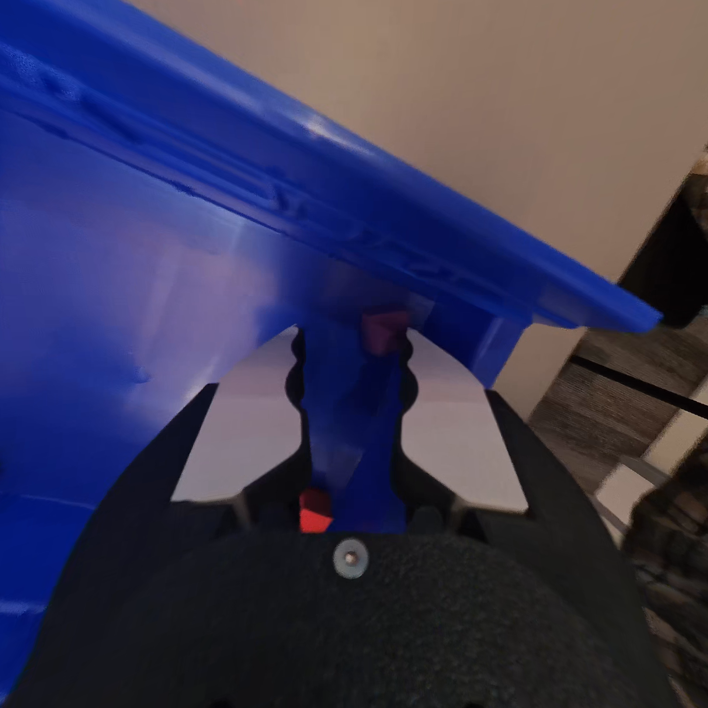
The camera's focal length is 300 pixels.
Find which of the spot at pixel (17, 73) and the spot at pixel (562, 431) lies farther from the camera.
The spot at pixel (562, 431)

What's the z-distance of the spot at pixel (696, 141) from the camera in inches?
~6.3 inches

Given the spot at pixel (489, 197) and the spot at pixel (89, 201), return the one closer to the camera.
The spot at pixel (89, 201)

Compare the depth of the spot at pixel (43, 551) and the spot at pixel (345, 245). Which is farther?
The spot at pixel (43, 551)

